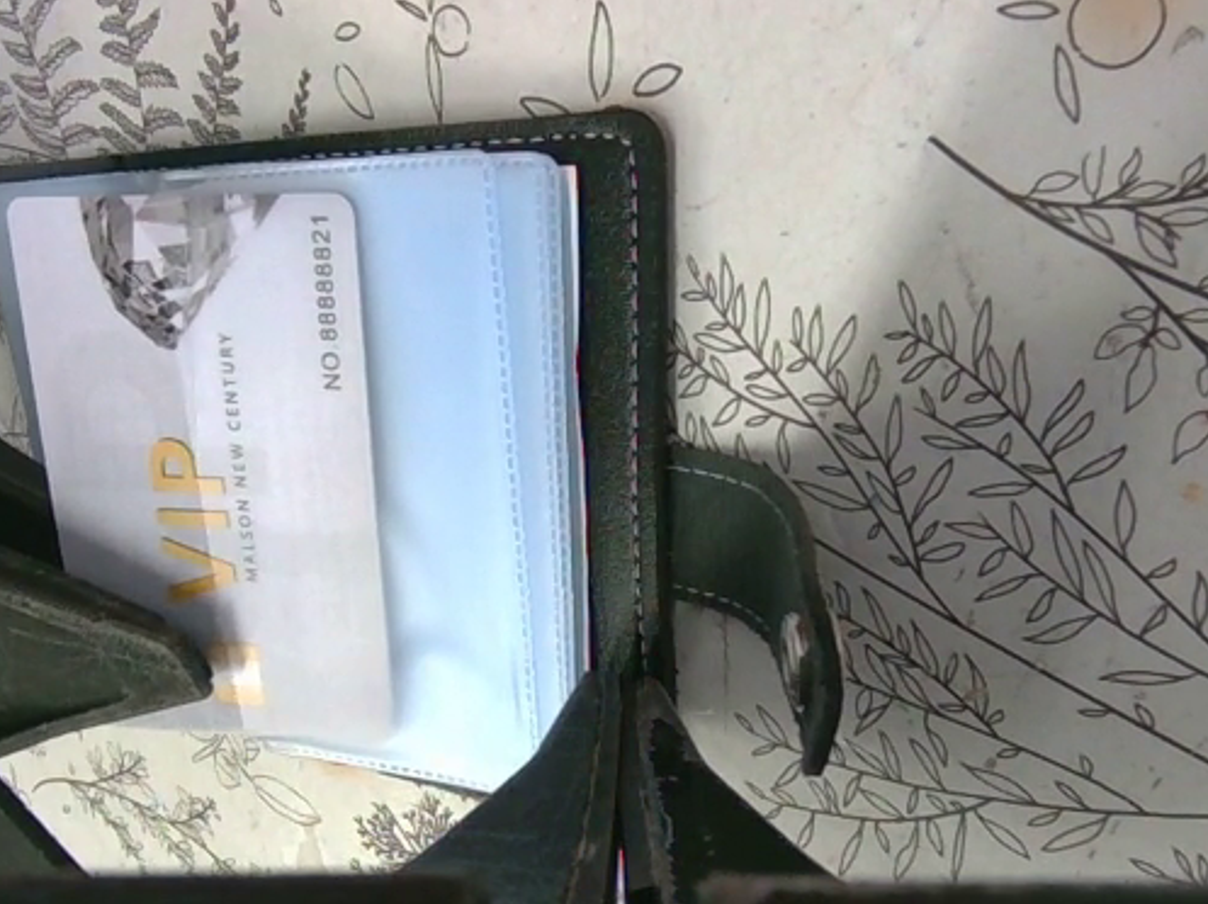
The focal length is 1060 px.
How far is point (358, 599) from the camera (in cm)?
16.1
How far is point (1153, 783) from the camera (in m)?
0.118
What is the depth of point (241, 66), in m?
0.166
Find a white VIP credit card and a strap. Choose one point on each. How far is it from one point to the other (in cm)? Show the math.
White VIP credit card: at (185, 290), depth ≈ 15.0 cm
Strap: at (744, 572), depth ≈ 13.8 cm
Offset across the image ≈ 8.8 cm
Depth offset = 15.0 - 13.8 = 1.2 cm
Total distance = sqrt(offset across the image^2 + depth offset^2) = sqrt(8.8^2 + 1.2^2) = 8.9 cm
